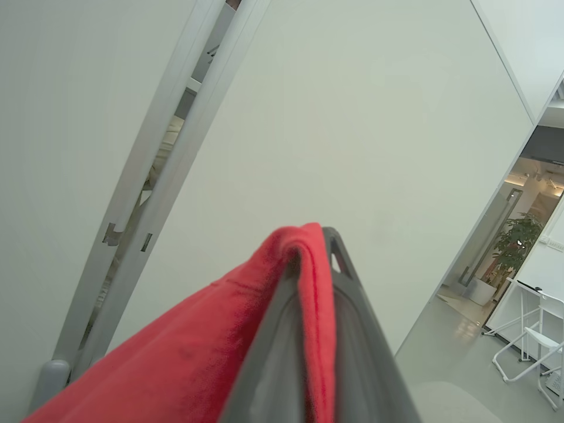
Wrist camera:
Q: Depth check: which is nearer the camera, the spot at pixel (559, 146) or the spot at pixel (464, 352)?
A: spot at pixel (464, 352)
Q: From the viewpoint of this shot, is the spot at pixel (204, 269) under 40 cm away? Write 1 for yes and 0 for no.
A: 0
Q: Which one is closer up, the spot at pixel (147, 258) or the spot at pixel (483, 174)?
A: spot at pixel (147, 258)
Q: what depth is the spot at pixel (178, 296) at
Use centimetres.
A: 57.8
Q: What is the distance between the camera and the spot at pixel (64, 363)? Use centimetres.
A: 51.6
Q: How far do you reckon the spot at pixel (464, 352) is from the spot at pixel (559, 146)? Use centimetres.
A: 240.8
